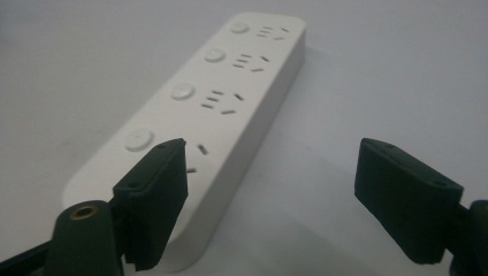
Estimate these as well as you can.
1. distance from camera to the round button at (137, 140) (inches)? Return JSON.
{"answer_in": 5}
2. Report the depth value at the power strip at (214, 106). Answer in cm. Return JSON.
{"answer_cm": 14}
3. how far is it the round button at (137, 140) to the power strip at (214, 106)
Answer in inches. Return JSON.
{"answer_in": 2}
